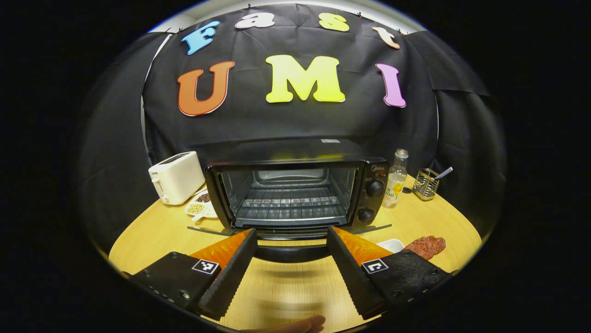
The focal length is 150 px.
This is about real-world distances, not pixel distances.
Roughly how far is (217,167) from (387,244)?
0.37m

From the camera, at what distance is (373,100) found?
55.1 centimetres

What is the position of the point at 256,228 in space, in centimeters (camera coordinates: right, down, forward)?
(-8.2, 15.1, 30.0)

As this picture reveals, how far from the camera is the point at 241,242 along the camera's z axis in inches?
4.36

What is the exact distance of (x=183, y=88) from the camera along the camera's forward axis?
467mm

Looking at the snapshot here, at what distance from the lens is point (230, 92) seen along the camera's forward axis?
52.3 cm

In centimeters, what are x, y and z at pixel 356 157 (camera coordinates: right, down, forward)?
(11.0, -2.3, 24.3)

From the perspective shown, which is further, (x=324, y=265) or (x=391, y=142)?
(x=391, y=142)

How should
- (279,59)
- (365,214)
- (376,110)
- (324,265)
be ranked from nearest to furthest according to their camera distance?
(324,265), (365,214), (279,59), (376,110)

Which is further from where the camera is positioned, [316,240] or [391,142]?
[391,142]

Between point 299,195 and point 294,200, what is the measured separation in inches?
1.24

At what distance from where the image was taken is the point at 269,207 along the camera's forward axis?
35.6cm

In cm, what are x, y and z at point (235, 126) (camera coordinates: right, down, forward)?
(-24.9, -20.9, 57.6)

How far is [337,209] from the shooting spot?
1.097 ft

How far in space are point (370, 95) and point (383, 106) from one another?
0.306ft

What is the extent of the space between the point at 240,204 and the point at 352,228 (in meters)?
0.27

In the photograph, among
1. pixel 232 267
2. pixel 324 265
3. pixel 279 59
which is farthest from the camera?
pixel 279 59

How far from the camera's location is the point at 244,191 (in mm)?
374

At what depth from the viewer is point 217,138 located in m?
0.58

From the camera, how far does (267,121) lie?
1.903 feet

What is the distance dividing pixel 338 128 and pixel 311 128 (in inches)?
4.63

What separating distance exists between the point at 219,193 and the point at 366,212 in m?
0.30

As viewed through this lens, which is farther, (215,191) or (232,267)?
(215,191)
